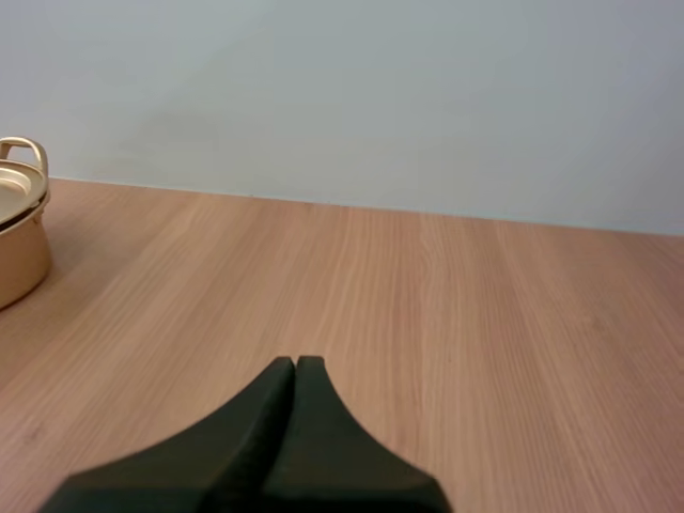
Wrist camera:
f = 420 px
Question: Pick the farther one: the pot at (21, 219) or the spot at (451, 429).
A) the spot at (451, 429) B) the pot at (21, 219)
Answer: B) the pot at (21, 219)

Question: For my depth test, please say which of the spot at (273, 260) and the spot at (11, 348) is the farther object.
A) the spot at (11, 348) B) the spot at (273, 260)
Answer: B) the spot at (273, 260)

Question: Estimate the camera's range to the spot at (525, 358).
A) 30 centimeters B) 64 centimeters
Answer: A) 30 centimeters

Question: Farther one, the spot at (31, 68) or the spot at (124, 263)?
A) the spot at (31, 68) B) the spot at (124, 263)
Answer: A) the spot at (31, 68)

